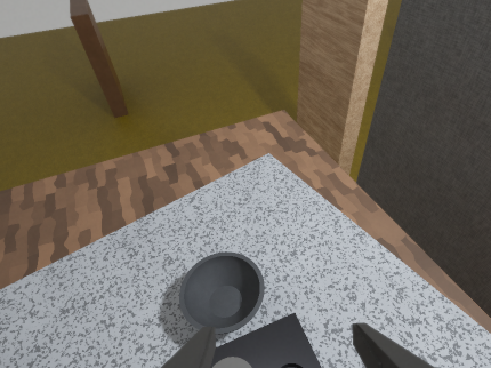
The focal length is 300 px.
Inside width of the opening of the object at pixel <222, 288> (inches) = 3.1
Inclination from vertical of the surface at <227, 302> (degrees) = 90
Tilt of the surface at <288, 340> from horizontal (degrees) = 0
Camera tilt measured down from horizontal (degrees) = 45
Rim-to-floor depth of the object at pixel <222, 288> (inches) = 1.1
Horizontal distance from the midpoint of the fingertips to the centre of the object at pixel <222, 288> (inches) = 4.4
